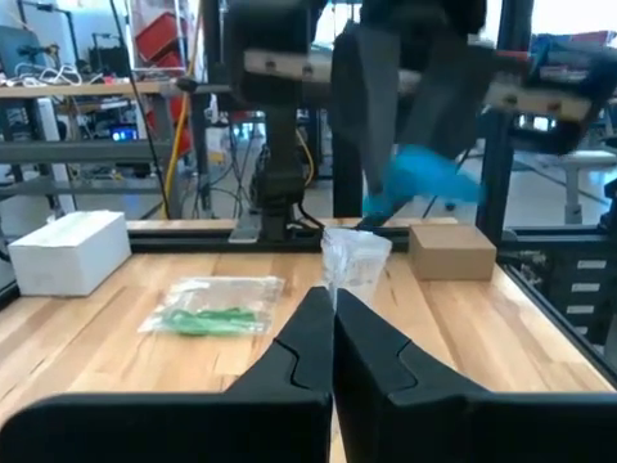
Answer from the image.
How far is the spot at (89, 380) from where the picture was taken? 42.5 cm
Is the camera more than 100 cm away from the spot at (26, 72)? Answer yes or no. yes
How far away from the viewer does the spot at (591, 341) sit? 76.6 cm
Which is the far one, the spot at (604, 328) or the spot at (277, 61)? the spot at (604, 328)
